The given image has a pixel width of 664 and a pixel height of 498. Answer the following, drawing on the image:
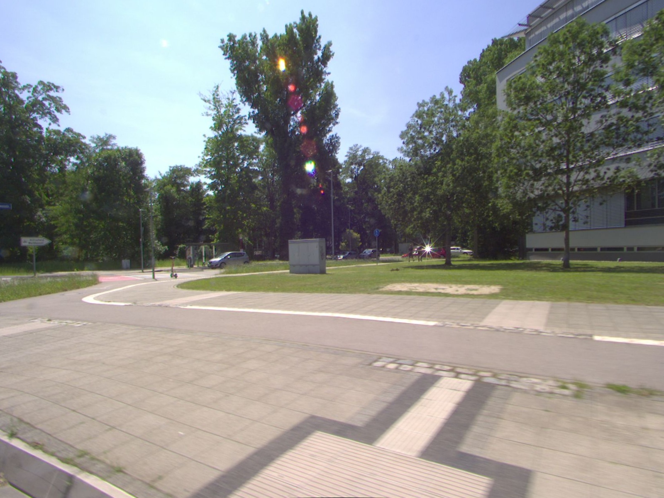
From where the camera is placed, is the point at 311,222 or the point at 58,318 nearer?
the point at 58,318

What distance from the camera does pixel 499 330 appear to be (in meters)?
5.81

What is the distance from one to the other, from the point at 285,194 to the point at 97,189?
74.5ft

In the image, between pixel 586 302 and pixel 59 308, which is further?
pixel 59 308

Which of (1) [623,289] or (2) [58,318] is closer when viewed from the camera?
(2) [58,318]

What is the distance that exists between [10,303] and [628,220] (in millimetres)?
30916

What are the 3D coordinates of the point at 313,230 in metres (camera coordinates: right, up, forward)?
(-2.90, 2.91, 66.20)

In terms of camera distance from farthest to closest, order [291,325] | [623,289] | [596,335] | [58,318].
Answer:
[623,289] > [58,318] > [291,325] > [596,335]

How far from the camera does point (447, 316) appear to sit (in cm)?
693

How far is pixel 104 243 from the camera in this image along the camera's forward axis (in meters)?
43.6

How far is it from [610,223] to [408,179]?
43.8 ft

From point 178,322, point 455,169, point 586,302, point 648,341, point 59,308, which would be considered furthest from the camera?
point 455,169

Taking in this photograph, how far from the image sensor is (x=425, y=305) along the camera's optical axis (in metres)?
8.15

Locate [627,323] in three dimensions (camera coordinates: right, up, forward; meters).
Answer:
(4.48, -1.08, 6.08)

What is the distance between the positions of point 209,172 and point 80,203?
14.5 metres

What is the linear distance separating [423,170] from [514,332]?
22.1 metres

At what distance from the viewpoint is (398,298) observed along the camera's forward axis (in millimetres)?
9220

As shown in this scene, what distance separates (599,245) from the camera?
26912 mm

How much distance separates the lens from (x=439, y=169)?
26.6m

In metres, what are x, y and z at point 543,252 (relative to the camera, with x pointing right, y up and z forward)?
(16.66, -0.23, 31.84)

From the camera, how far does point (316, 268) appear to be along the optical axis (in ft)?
65.0

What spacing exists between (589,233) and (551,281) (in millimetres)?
20200

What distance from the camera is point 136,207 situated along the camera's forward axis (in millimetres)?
43498
